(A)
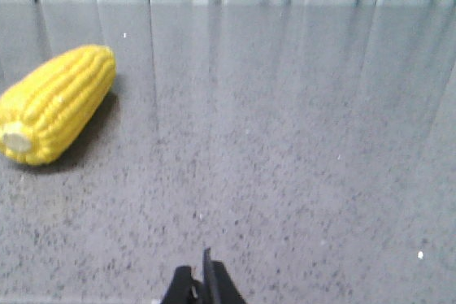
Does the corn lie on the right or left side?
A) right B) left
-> B) left
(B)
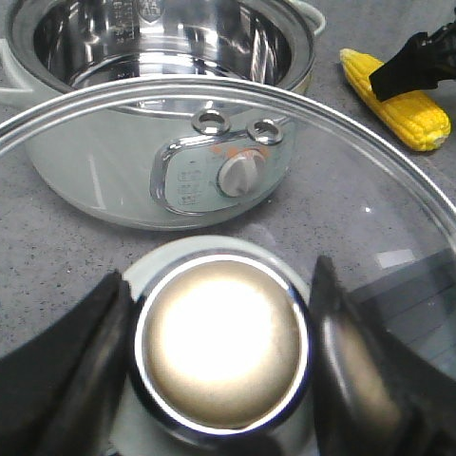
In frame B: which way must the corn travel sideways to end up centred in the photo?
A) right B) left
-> B) left
